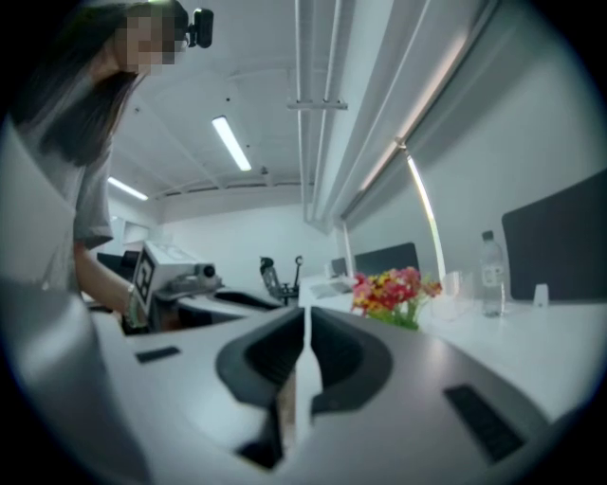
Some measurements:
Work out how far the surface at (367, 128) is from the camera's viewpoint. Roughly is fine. 95 cm
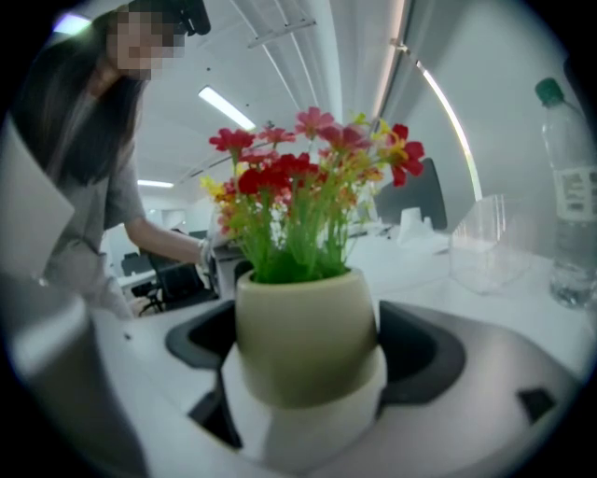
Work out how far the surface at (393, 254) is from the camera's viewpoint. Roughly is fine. 35 cm
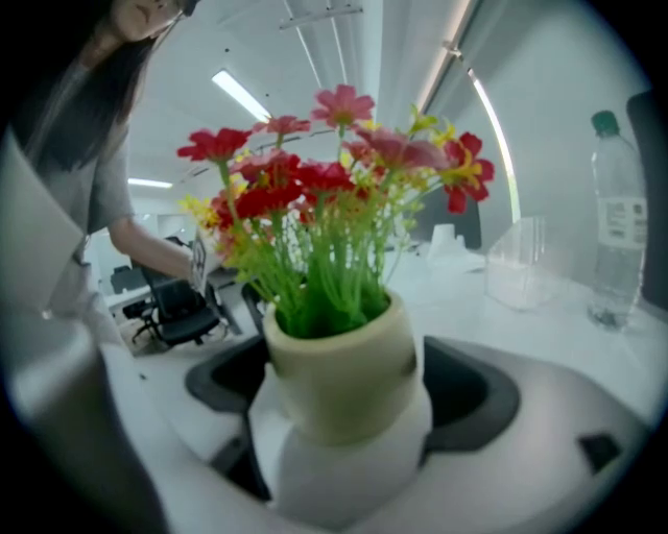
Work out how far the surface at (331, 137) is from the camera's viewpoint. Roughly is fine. 292 cm
